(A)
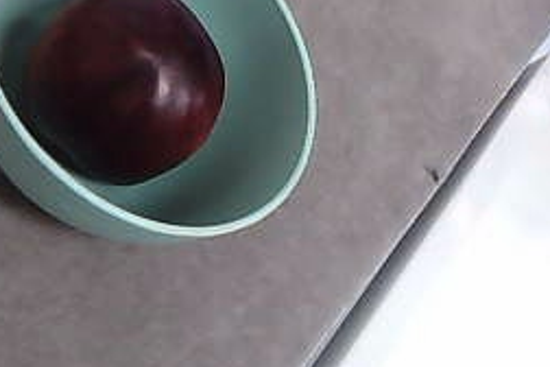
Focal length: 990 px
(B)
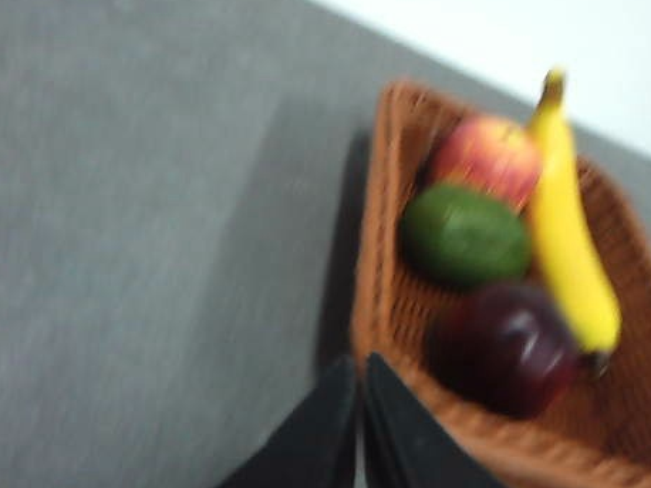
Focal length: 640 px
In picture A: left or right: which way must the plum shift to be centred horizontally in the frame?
right
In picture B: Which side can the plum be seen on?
right
